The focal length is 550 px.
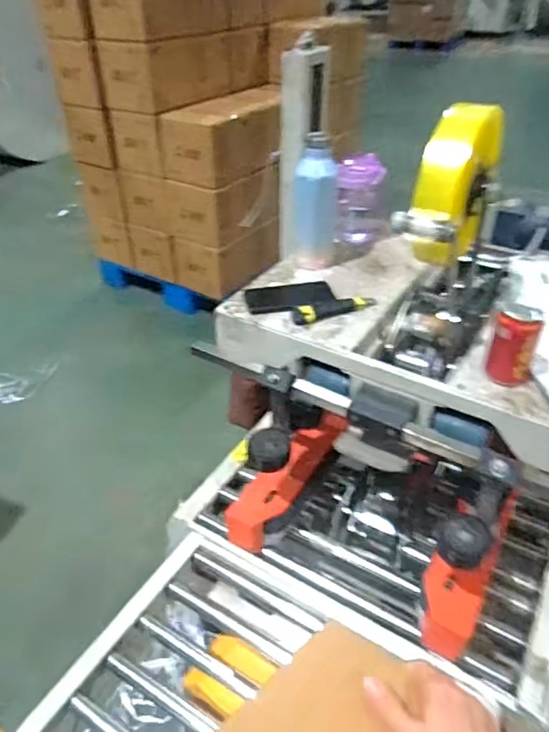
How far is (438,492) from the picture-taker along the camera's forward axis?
44.58 inches

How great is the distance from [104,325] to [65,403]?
46.5 cm

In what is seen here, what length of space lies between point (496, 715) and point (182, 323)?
2.035m

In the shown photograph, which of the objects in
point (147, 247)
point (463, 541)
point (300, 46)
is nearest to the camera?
point (463, 541)

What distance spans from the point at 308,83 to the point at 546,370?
0.670 meters

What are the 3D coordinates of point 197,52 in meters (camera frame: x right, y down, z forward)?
(-0.312, -1.269, 2.241)

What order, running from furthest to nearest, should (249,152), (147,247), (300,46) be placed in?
(147,247) → (249,152) → (300,46)

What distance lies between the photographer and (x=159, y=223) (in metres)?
2.485

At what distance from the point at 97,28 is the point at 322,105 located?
4.778 ft

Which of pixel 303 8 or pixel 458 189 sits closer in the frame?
pixel 458 189

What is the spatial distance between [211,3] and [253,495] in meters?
2.045

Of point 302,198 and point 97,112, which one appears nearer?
point 302,198

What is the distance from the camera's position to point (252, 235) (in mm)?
2340

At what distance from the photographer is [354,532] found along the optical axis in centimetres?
112.4

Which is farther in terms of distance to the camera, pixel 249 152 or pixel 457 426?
pixel 249 152

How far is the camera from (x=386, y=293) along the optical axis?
1038mm

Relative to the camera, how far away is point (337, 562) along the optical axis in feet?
3.441

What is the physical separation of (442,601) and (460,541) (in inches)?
5.75

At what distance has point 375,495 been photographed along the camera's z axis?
1145mm

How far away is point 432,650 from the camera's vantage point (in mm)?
881

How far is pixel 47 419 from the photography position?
2207 mm

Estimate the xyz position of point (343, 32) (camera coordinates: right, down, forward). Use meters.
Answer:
(0.288, -1.399, 2.324)

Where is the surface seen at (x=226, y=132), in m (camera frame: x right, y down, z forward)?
(-0.178, -0.868, 2.061)
